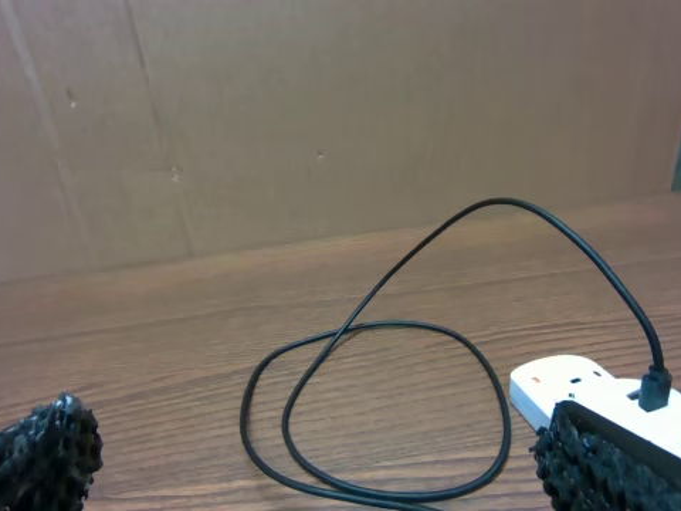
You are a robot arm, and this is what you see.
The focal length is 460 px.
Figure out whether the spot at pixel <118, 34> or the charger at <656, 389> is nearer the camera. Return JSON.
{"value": "charger at <656, 389>"}

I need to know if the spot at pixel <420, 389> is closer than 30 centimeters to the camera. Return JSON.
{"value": false}

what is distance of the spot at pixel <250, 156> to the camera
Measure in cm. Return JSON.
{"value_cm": 59.0}

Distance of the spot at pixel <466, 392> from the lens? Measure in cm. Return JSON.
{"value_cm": 34.7}

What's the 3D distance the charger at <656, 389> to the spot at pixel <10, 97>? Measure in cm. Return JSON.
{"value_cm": 69.5}

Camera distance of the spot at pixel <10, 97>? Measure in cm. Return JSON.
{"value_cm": 54.6}

